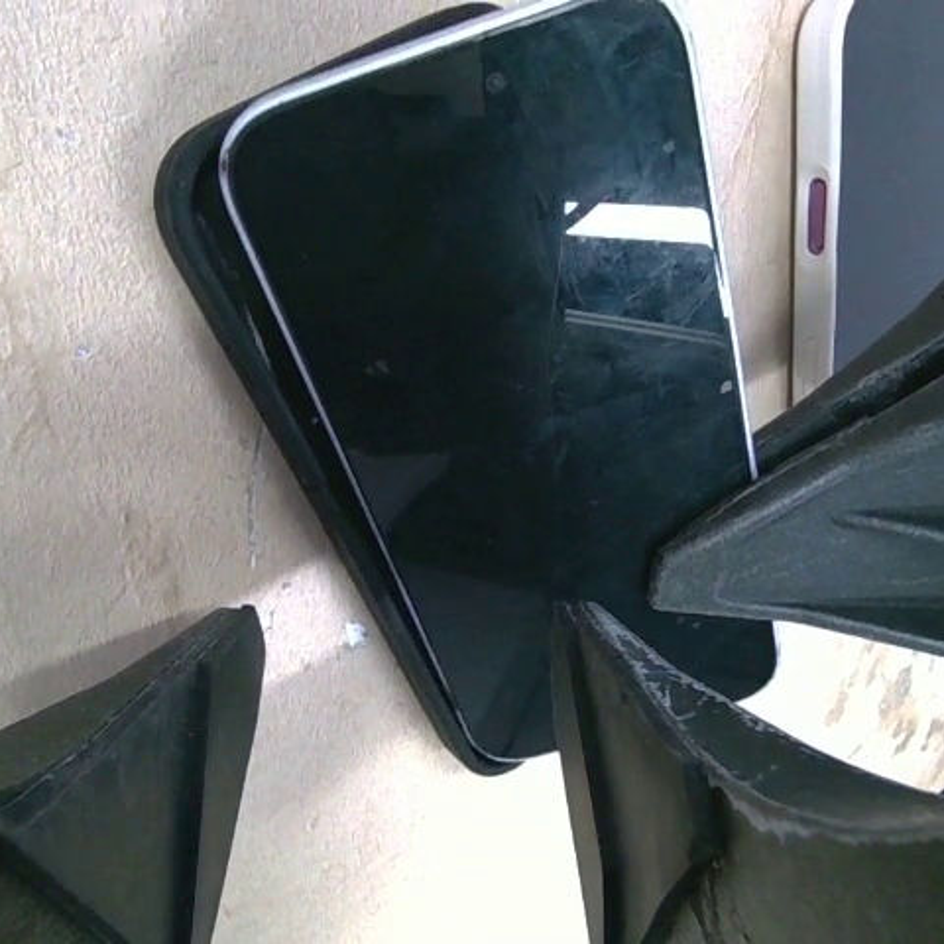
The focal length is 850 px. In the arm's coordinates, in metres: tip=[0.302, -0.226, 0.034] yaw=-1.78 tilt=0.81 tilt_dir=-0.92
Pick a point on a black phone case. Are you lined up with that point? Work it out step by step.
Black phone case: pixel (193, 225)
Where the gripper would land if it went straight down: (366, 595)
Gap right in the image ~ -0.029 m
Gap up in the image ~ 0.066 m
Image right, in the arm's axes = (cos(yaw), sin(yaw)) = (cos(-1.78), sin(-1.78)) = (-0.208, -0.978)
Image up, in the arm's axes = (-sin(yaw), cos(yaw)) = (0.978, -0.208)
Move = gap right * image right + gap up * image up = -0.029 * (-0.208, -0.978) + 0.066 * (0.978, -0.208) = (0.071, 0.015) m
New position = tip + move = (0.302, -0.226) + (0.071, 0.015) = (0.373, -0.211) m
Length of the move = sqrt(0.071**2 + 0.015**2) = 0.073 m
Lined up (within 0.02 m)? 0.073 >= 0.02, so no
